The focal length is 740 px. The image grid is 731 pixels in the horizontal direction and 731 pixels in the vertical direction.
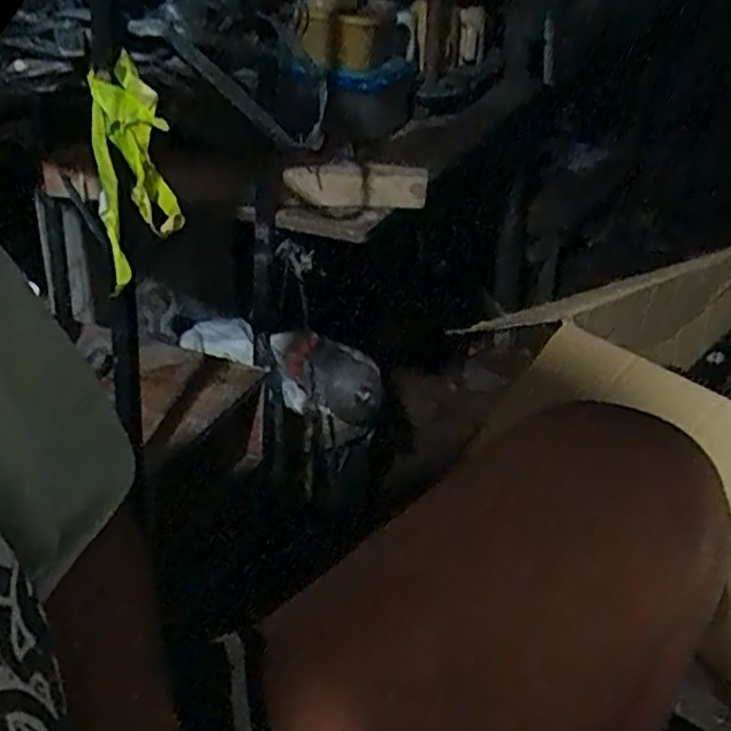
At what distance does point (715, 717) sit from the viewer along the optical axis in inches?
23.99

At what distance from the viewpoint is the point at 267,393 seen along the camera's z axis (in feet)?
2.702

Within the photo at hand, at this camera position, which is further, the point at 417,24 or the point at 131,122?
the point at 417,24

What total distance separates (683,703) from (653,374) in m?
0.296

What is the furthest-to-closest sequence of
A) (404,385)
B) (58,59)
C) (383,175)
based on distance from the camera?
1. (404,385)
2. (383,175)
3. (58,59)

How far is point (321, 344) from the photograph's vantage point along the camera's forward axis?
105.5 cm

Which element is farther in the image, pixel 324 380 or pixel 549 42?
pixel 549 42

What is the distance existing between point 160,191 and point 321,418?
0.569m

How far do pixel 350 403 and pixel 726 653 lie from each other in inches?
26.18

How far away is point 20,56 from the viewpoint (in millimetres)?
507

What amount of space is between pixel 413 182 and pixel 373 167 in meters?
0.043

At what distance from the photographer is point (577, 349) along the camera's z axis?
1.975ft

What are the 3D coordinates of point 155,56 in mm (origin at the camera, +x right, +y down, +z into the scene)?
(-141, -207, 494)

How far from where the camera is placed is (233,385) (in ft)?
2.462

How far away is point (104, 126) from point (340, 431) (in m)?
0.618

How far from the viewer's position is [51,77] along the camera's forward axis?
504mm

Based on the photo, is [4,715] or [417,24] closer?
[4,715]

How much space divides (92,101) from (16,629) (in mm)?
378

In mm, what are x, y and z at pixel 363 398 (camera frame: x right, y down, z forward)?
(-3, 46, 1012)

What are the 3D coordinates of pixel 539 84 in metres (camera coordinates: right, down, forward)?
(0.293, -0.473, 1.238)

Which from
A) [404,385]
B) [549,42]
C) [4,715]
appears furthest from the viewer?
[404,385]

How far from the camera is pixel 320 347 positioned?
3.437ft

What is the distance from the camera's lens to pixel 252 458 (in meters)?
0.840
